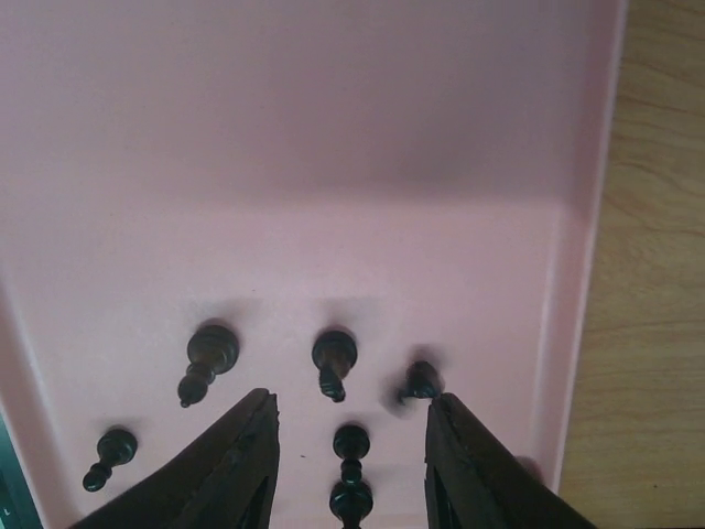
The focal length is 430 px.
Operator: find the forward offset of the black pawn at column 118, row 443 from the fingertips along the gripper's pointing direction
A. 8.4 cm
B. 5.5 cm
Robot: B
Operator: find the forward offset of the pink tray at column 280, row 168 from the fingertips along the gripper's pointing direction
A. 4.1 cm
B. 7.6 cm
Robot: B
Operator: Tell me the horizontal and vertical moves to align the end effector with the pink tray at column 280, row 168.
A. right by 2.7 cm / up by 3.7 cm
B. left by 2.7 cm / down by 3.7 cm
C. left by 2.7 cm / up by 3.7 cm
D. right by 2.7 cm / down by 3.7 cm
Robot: C
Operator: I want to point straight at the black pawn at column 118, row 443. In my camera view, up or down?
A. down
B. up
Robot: A
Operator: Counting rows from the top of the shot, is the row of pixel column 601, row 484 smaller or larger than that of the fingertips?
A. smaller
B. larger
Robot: B
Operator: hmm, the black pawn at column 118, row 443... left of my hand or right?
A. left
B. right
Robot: A
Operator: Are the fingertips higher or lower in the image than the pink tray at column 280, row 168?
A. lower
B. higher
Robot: A
